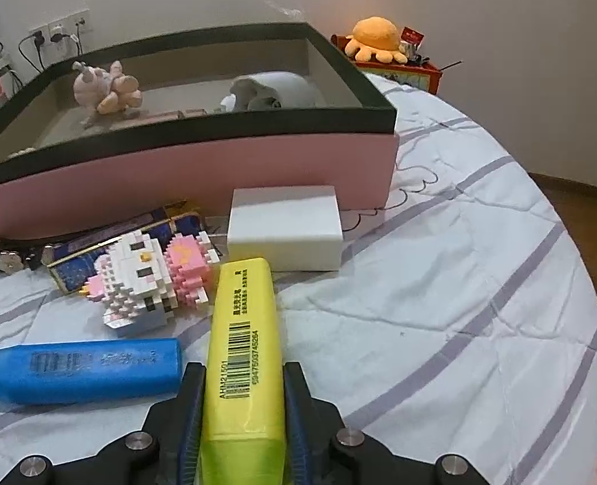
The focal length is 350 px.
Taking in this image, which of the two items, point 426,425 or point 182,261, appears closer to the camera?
point 426,425

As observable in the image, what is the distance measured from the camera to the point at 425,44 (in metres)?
1.074

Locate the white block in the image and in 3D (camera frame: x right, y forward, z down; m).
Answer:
[285, 229], at (-0.006, 0.151, -0.005)

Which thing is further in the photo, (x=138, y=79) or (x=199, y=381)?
(x=138, y=79)

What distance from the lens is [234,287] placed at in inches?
5.22

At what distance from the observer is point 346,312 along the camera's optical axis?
144 mm

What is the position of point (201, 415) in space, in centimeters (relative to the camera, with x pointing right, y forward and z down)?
(-2.7, 9.0, 4.9)

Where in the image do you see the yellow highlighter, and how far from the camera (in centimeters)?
[245,352], 10.8 centimeters

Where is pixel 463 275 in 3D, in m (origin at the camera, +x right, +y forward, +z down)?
(0.082, 0.161, 0.014)

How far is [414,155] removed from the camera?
23.8 centimetres

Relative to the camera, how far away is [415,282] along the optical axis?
0.515 ft

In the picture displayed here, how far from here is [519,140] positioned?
1.378m

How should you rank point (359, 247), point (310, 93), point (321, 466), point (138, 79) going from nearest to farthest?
point (321, 466)
point (359, 247)
point (310, 93)
point (138, 79)

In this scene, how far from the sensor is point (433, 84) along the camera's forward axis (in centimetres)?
95.9

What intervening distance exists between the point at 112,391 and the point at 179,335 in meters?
0.037

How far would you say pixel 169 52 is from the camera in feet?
1.023

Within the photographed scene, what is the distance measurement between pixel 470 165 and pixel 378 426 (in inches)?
7.88

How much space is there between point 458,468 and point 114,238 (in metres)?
0.160

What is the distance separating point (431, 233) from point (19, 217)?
9.10 inches
